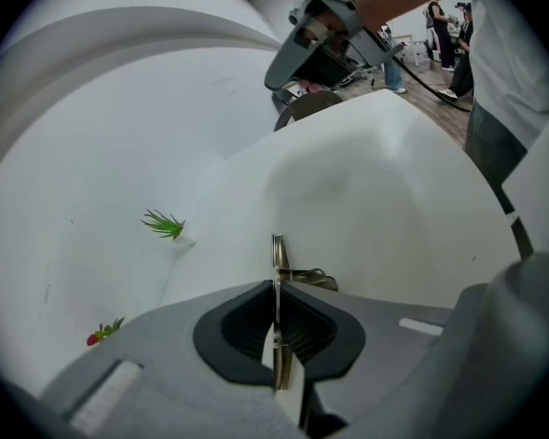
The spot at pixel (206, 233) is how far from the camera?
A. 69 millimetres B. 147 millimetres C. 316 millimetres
C. 316 millimetres
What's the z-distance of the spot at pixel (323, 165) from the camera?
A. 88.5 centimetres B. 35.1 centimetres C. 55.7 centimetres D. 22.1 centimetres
D. 22.1 centimetres
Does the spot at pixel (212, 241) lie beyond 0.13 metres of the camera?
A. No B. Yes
B. Yes
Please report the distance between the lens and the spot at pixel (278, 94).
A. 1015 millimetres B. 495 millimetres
A. 1015 millimetres
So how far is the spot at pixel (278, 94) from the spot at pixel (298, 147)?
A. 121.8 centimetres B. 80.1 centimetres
A. 121.8 centimetres
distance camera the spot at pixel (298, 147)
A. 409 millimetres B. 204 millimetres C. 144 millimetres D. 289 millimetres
D. 289 millimetres
